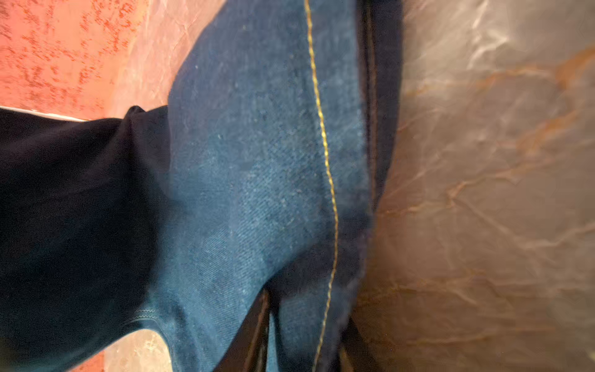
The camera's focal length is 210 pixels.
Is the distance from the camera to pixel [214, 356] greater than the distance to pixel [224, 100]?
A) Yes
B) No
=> A
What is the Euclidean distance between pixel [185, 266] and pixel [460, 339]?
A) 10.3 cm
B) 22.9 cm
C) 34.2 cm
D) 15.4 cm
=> D
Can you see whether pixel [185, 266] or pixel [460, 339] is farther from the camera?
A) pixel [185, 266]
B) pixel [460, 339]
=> A
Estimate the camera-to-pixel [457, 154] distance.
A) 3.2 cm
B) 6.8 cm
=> B
